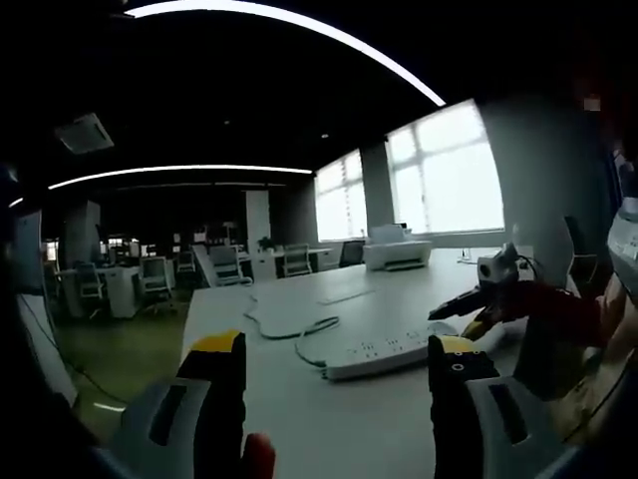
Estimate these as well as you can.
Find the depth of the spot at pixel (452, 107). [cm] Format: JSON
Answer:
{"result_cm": 218.9}
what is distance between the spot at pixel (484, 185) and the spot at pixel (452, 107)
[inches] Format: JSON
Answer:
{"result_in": 48.3}
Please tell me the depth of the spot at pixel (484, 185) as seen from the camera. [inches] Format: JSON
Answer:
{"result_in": 82.0}
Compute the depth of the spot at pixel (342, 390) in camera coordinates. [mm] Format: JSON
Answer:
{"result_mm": 245}
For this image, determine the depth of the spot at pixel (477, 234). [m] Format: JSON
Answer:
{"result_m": 2.247}
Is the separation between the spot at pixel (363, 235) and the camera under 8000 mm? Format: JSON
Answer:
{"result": true}
